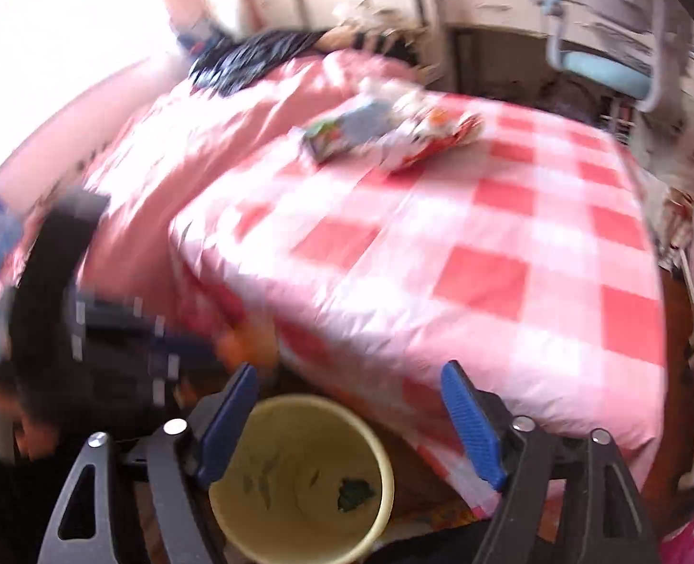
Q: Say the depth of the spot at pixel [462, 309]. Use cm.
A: 15.8 cm
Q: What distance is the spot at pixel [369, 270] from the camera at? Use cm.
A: 19.4 cm
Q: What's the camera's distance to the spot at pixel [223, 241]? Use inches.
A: 10.0 in
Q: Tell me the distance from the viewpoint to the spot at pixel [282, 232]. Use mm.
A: 244 mm
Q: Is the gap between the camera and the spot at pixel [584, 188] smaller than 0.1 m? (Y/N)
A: N
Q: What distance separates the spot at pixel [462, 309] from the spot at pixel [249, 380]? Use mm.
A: 119 mm
